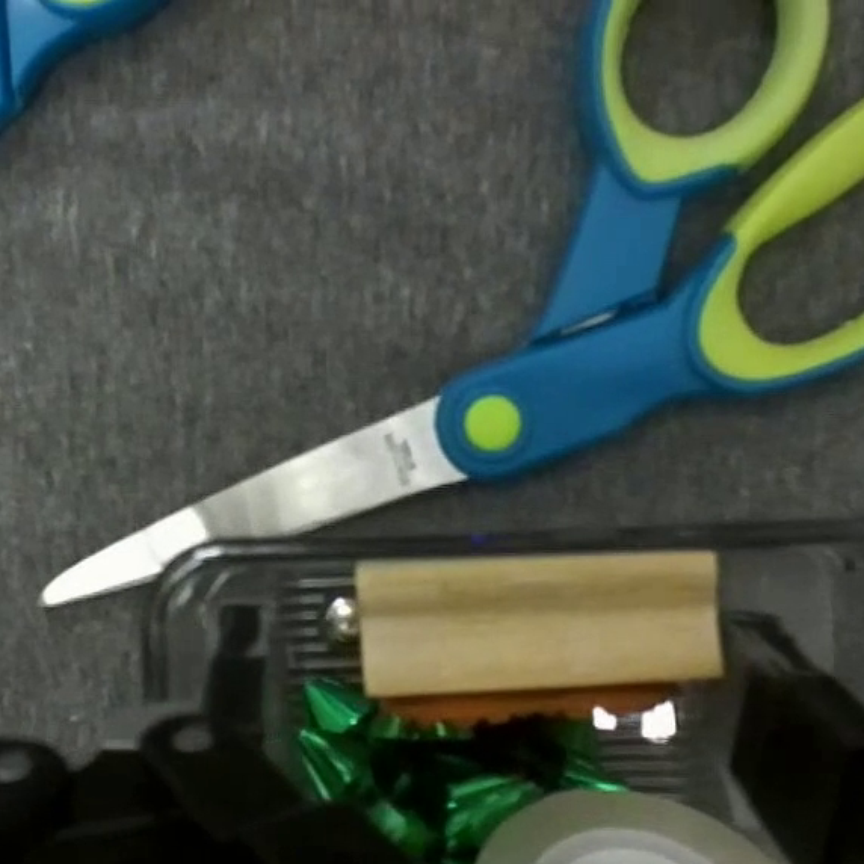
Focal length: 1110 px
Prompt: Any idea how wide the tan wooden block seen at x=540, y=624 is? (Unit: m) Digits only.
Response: 0.019

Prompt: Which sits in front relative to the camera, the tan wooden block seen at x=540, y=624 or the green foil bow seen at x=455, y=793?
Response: tan wooden block

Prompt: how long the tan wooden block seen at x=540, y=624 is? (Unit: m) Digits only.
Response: 0.052

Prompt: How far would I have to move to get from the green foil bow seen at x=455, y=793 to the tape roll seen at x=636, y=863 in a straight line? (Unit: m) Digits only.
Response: 0.033

